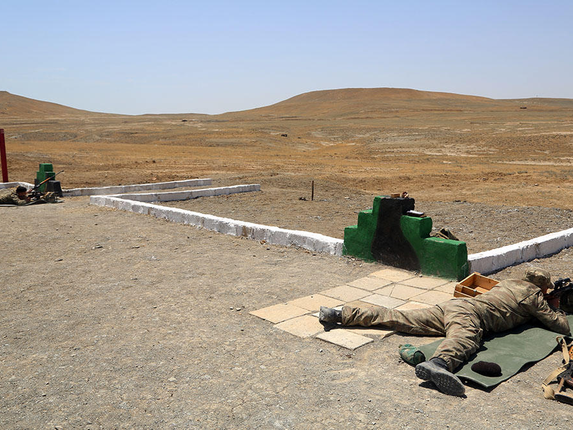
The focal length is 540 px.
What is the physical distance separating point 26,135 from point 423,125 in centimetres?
3231

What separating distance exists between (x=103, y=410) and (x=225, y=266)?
374cm

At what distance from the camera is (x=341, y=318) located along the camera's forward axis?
5.02 m

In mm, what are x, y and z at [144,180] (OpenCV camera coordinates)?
(-4860, -1194, 18407)

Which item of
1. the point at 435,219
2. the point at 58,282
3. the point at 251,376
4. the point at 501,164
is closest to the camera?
the point at 251,376

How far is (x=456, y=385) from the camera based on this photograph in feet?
12.2

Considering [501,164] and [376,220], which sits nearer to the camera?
[376,220]

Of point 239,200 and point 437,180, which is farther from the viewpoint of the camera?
point 437,180

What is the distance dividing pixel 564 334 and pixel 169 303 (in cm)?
388

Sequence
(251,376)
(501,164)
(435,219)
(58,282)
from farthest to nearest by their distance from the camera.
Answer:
(501,164) > (435,219) > (58,282) > (251,376)

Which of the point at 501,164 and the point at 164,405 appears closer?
the point at 164,405

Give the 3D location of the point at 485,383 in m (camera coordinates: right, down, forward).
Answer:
(1.43, 1.21, 3.82)

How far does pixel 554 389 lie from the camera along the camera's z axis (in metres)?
3.74

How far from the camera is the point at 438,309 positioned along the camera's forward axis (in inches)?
191

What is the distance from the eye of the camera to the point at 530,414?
3.50 metres

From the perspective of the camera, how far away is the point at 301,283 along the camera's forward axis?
6.46 metres

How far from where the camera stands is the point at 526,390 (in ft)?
12.6

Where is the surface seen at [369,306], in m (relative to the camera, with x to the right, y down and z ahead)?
(0.84, 0.92, 5.38)

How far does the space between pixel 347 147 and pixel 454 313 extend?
98.7 ft

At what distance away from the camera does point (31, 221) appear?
10.7 meters

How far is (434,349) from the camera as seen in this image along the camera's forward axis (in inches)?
174

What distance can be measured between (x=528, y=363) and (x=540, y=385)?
333mm

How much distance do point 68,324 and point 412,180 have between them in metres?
15.0
